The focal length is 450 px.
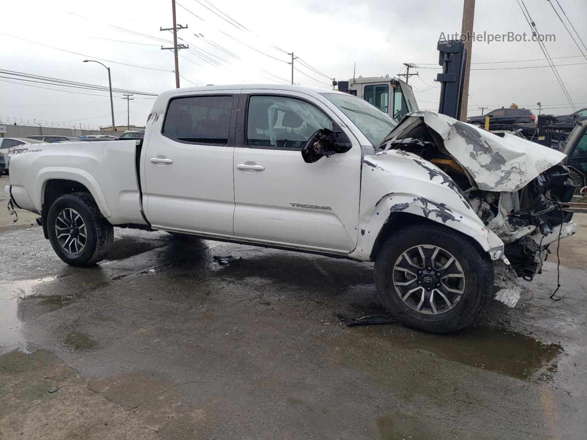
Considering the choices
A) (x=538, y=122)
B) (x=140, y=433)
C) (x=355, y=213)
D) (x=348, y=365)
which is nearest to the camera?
(x=140, y=433)

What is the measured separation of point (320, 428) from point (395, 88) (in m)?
10.6

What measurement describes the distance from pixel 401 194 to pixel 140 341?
7.70 feet

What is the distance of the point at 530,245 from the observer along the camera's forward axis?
3.66 m

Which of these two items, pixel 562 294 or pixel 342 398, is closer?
pixel 342 398

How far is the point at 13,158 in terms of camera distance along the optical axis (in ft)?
18.4

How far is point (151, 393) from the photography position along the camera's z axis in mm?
2809

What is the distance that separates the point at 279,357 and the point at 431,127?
2.16 meters

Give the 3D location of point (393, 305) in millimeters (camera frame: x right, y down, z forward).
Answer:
(819, 706, 3693)

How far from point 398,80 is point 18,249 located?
949 cm

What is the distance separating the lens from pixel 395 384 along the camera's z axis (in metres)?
2.93

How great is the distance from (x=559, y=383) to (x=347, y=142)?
232 centimetres

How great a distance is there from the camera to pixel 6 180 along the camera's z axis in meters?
16.8

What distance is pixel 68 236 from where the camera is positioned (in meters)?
5.40

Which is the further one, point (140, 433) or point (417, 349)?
point (417, 349)

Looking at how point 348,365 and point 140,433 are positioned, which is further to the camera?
point 348,365

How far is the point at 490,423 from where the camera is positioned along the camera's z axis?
8.31 ft

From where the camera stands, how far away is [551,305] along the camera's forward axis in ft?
14.0

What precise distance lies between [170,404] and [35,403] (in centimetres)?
82

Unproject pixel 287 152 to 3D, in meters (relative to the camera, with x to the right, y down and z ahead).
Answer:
(-0.06, -0.60, 4.05)

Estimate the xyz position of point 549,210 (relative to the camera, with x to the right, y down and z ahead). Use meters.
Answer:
(2.04, -0.08, 3.59)

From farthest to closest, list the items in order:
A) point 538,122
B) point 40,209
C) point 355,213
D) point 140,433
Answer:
point 538,122, point 40,209, point 355,213, point 140,433

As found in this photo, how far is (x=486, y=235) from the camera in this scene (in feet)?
10.8
